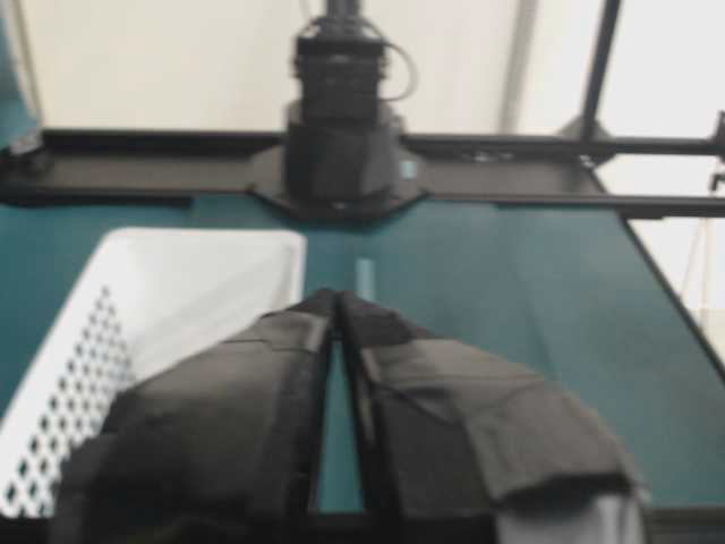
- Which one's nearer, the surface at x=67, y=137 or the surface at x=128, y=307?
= surface at x=128, y=307
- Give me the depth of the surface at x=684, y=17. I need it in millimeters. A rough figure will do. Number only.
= 1354
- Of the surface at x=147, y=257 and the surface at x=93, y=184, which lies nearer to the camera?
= surface at x=147, y=257
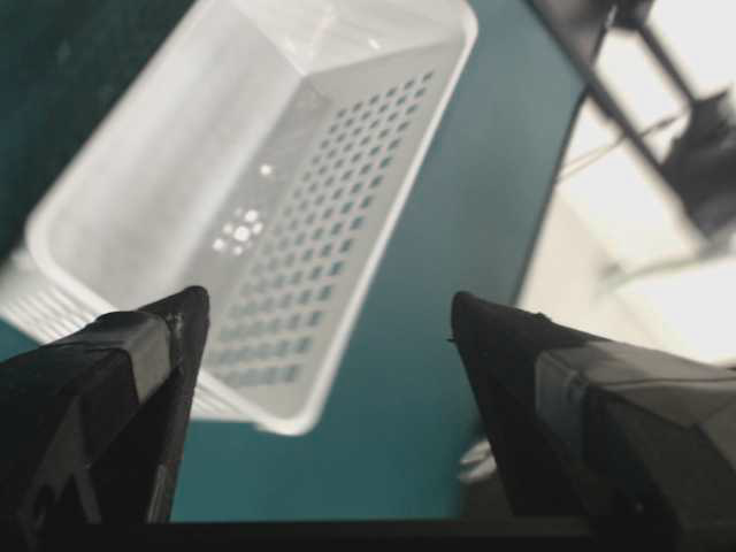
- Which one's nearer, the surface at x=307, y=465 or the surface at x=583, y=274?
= surface at x=307, y=465
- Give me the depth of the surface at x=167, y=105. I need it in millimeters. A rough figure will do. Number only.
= 452
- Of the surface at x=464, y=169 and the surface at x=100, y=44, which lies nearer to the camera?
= surface at x=100, y=44
